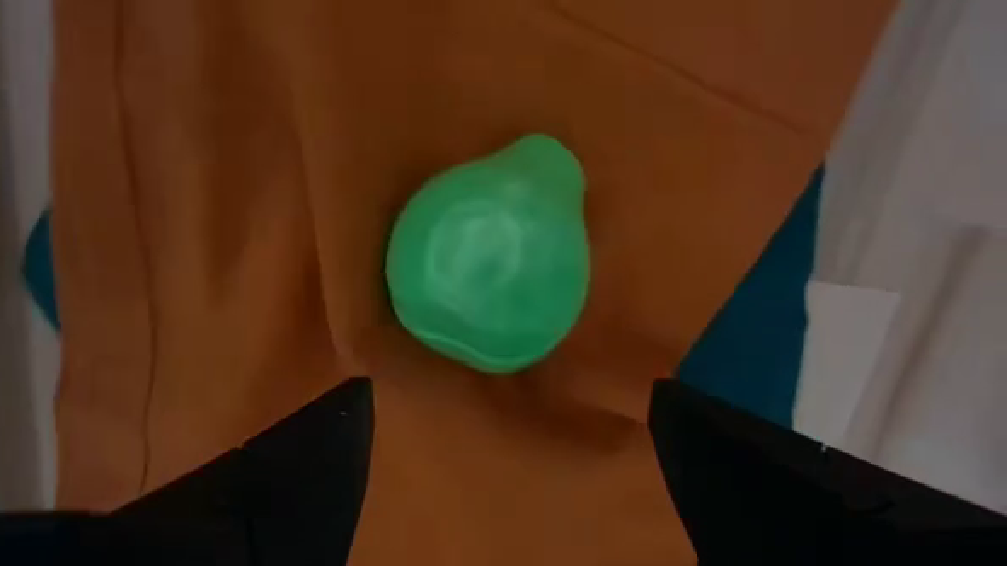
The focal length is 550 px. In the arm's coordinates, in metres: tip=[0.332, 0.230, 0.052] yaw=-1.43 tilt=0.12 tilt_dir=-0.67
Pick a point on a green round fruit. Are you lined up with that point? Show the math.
Green round fruit: pixel (488, 256)
Going straight down, the gripper lands at: (499, 363)
Offset right in the picture ≈ -0.003 m
Offset up in the picture ≈ 0.027 m
Picture right, in the arm's axes = (cos(yaw), sin(yaw)) = (cos(-1.43), sin(-1.43)) = (0.140, -0.990)
Picture up, in the arm's axes = (-sin(yaw), cos(yaw)) = (0.990, 0.140)
Move = offset right × picture right + offset up × picture up = -0.003 × (0.140, -0.990) + 0.027 × (0.990, 0.140) = (0.026, 0.007) m
New position = tip + move = (0.332, 0.230) + (0.026, 0.007) = (0.358, 0.237) m
Length of the move = √(0.026² + 0.007²) = 0.027 m
Lined up (within 0.02 m)? 0.027 ≥ 0.02, so no
